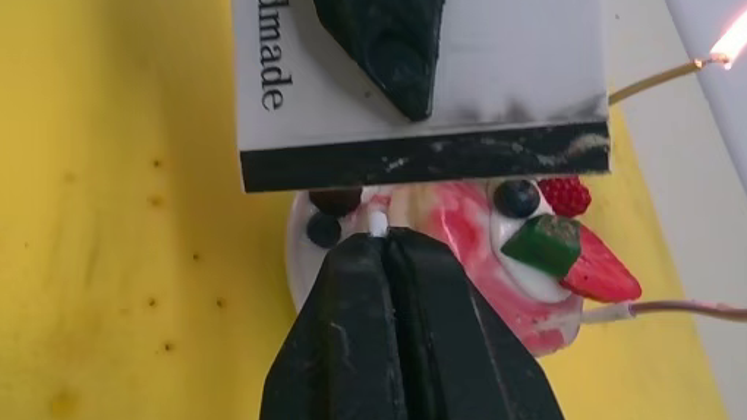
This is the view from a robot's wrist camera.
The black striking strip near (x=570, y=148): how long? 0.079 m
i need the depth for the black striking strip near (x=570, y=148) 0.117 m
